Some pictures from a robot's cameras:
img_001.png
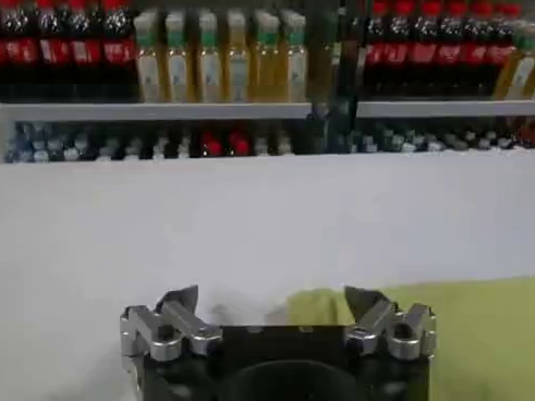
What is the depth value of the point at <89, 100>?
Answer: 0.862 m
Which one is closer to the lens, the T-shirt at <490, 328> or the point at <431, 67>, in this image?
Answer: The T-shirt at <490, 328>
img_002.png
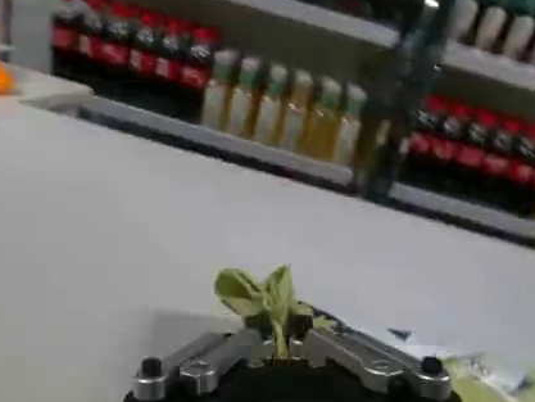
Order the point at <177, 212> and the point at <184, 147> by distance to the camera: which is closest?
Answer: The point at <177, 212>
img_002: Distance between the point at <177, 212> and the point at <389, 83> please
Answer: 0.801 m
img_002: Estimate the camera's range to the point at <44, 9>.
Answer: 1.300 m
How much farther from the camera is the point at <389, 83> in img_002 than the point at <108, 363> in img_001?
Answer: 0.868 m
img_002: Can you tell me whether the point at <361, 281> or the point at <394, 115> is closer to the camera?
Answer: The point at <361, 281>
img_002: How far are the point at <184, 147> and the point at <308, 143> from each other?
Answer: 0.412 m
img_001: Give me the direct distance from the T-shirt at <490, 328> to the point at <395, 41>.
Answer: 0.865 m
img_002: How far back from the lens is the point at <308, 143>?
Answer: 1.157 m
